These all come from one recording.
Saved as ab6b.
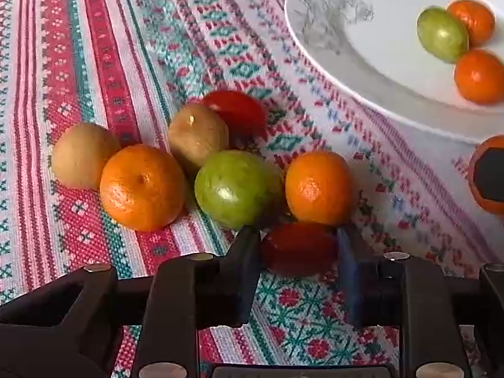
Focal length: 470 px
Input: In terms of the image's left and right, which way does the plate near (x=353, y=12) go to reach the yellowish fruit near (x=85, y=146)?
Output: left
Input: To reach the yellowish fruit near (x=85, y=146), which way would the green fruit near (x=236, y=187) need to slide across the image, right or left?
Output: left
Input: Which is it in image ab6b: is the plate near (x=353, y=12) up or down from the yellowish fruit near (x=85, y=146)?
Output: up
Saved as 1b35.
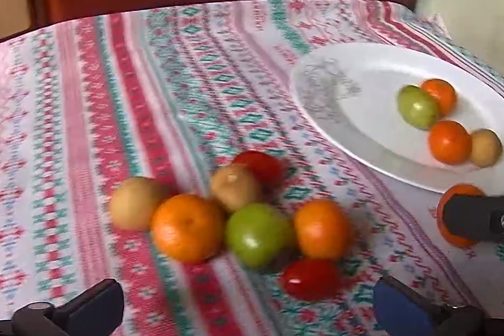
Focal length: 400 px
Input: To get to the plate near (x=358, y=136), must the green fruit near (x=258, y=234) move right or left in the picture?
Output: right
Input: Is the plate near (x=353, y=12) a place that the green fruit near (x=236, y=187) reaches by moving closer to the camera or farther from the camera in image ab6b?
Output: farther
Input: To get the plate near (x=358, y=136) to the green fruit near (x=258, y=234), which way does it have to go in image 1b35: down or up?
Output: down
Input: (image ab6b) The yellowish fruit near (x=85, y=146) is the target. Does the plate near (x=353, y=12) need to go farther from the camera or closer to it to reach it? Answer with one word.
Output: closer
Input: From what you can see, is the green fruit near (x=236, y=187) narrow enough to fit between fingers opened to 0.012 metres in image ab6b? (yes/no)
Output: no
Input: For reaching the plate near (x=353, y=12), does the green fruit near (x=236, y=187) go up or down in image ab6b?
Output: up
